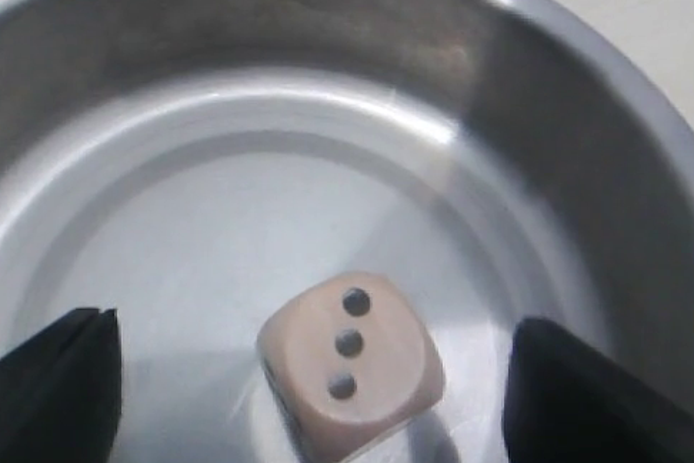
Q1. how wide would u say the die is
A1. 3.1 cm.

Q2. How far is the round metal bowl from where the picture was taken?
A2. 18.5 cm.

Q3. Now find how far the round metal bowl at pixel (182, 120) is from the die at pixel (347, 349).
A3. 8.3 cm.

